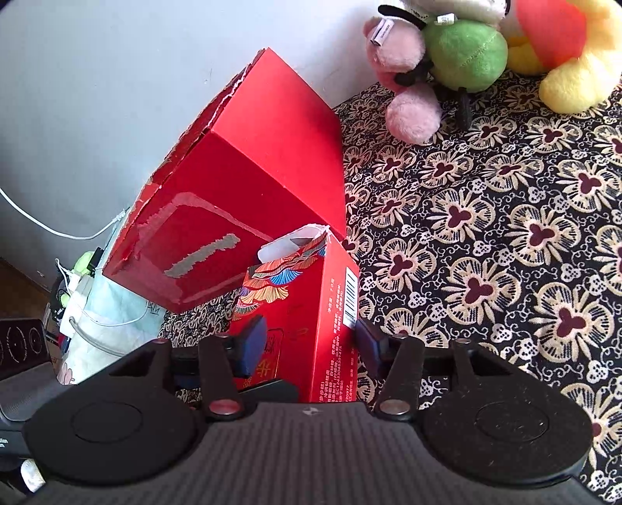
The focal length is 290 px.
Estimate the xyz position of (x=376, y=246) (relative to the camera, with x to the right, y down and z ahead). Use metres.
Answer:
(0.043, -0.006, 0.204)

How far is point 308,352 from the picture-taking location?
4.81 inches

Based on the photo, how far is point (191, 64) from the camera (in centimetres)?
35.7

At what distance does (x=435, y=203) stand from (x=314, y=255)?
0.09m

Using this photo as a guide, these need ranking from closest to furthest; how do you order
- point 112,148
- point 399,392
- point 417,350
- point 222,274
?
1. point 399,392
2. point 417,350
3. point 222,274
4. point 112,148

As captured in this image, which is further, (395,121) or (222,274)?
(222,274)

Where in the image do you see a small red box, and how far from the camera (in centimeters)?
(307, 296), 14.4 centimeters

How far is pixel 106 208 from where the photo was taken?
2.249 ft

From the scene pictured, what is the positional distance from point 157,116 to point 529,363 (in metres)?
0.61

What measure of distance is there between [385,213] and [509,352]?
5.43 inches

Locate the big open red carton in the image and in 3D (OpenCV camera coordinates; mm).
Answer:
(253, 155), at (-40, -62, 170)

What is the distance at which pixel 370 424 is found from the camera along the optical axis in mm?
51

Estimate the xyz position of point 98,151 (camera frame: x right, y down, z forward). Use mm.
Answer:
(-523, -245, 507)

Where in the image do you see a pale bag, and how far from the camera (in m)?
(96, 310), 0.409 m

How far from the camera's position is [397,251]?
0.19 metres

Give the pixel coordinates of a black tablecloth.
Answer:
[504,252]

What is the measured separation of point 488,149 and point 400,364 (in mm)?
177

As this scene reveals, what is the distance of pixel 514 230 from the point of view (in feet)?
0.45

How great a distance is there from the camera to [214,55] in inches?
13.67

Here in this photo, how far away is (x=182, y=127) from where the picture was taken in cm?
46.1

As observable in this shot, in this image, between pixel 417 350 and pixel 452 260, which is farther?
pixel 452 260
